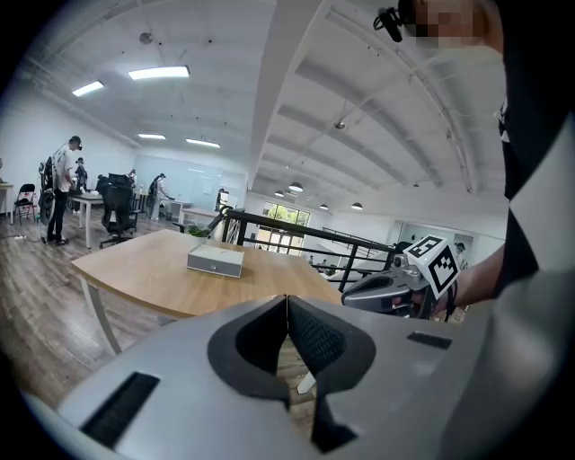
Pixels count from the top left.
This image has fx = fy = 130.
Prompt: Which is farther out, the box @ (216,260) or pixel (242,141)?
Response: Pixel (242,141).

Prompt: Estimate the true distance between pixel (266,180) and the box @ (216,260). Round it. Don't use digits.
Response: Six hundred thirty-five centimetres.

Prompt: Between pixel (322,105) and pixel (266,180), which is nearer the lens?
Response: Pixel (322,105).

